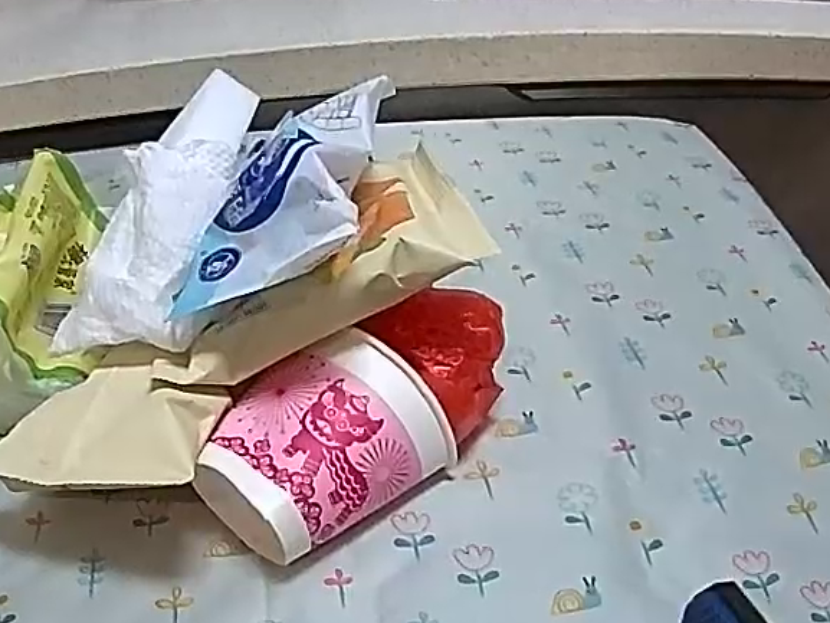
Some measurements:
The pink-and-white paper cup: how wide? Roughly 9.5 cm.
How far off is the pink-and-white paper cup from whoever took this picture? Roughly 33.3 cm.
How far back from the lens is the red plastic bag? Roughly 36.5 cm.
